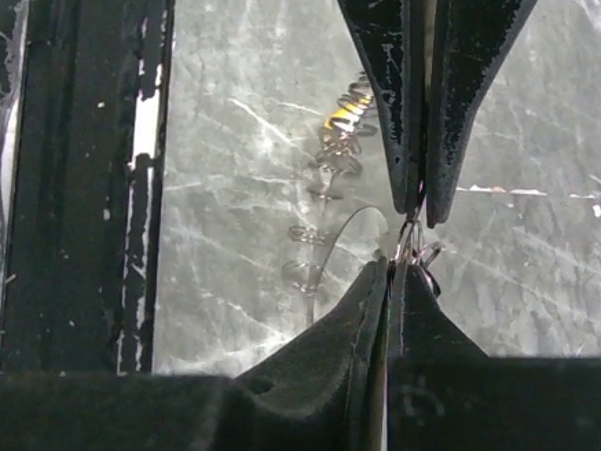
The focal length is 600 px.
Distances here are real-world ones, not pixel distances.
A straight line from the spot at (242, 91) to the spot at (515, 311) would be 20 centimetres long.
The actual distance between the spot at (377, 315) and the spot at (361, 187) is close to 23 centimetres.
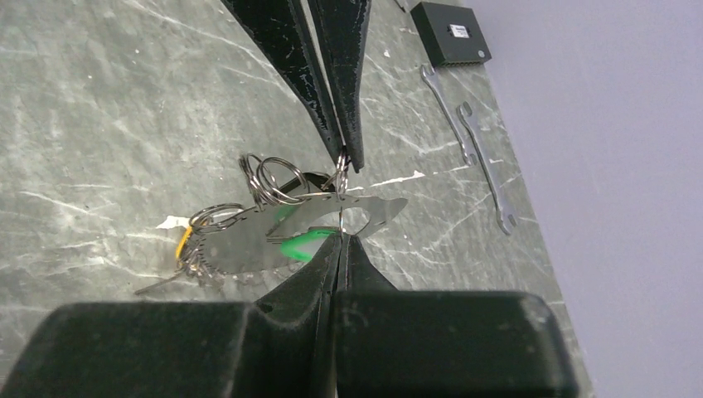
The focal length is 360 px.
A straight line from the spot at (512, 56) to the spot at (563, 160) would be 21 centimetres long.
The actual distance between the spot at (551, 99) and the spot at (643, 36) is close to 14 centimetres.
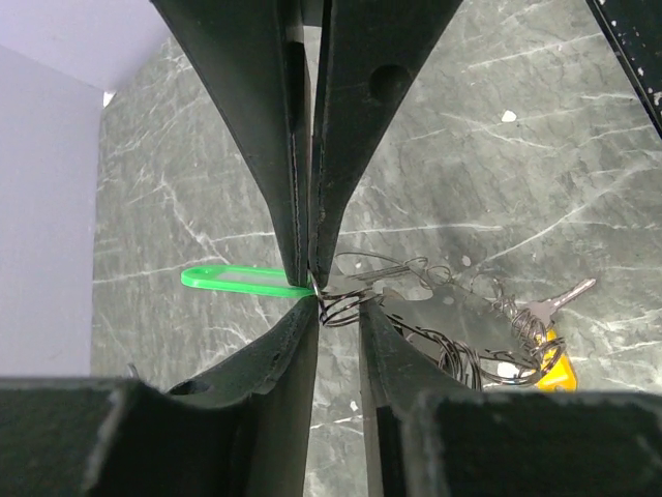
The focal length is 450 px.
A straight line from the spot at (34, 271) to the spot at (52, 264) would be 3 centimetres long.
The actual distance between the spot at (560, 343) and the spot at (154, 362) is close to 45 centimetres.
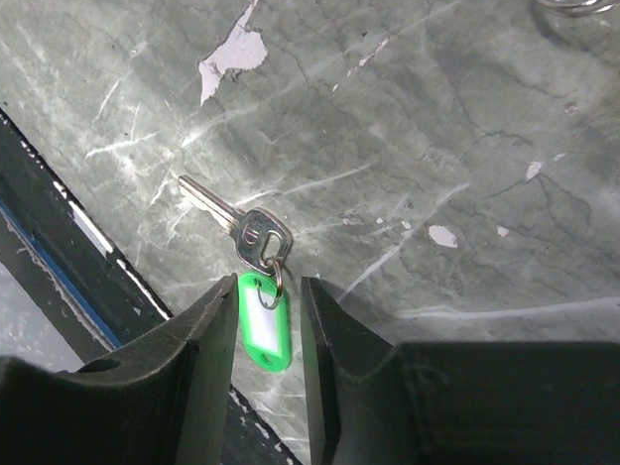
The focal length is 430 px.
A straight line from the spot at (176, 176) to the spot at (291, 223) would be 5 centimetres long.
The actual distance between the spot at (258, 383) and the spot at (571, 209) is close to 15 centimetres.
